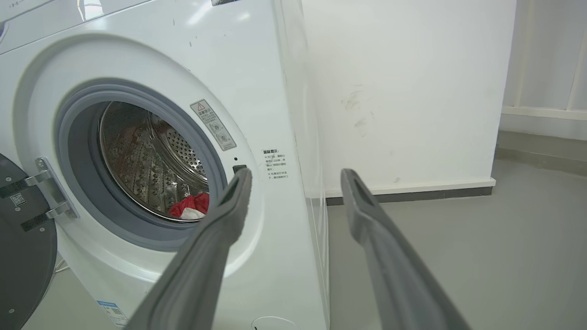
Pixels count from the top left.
Question: is the camera less than 3.5 cm away from the spot at pixel (161, 305)
Answer: No.

Question: Distance from camera to the spot at pixel (224, 146): does it exceed 50 cm?
Answer: No.

Question: Quick one: depth of the spot at pixel (507, 112)?
Answer: Around 121.0 cm.

Question: Given 70 cm, is the spot at pixel (105, 187) nearer the camera than that?
Answer: Yes.

Question: Is the spot at pixel (253, 74) farther from the camera than the spot at pixel (489, 211), or is it the other way around?
Answer: The spot at pixel (489, 211).

Question: Looking at this photo, what's the depth of the spot at pixel (327, 290)?
Answer: Around 57.6 cm.

